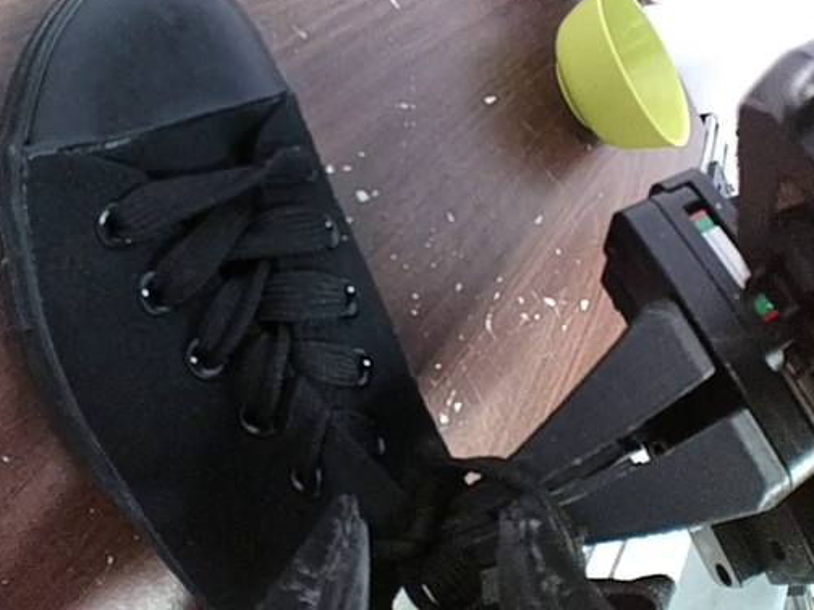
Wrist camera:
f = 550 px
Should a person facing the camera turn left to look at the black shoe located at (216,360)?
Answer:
no
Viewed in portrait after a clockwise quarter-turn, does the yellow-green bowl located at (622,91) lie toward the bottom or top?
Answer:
bottom
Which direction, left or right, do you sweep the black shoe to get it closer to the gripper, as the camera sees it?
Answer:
right
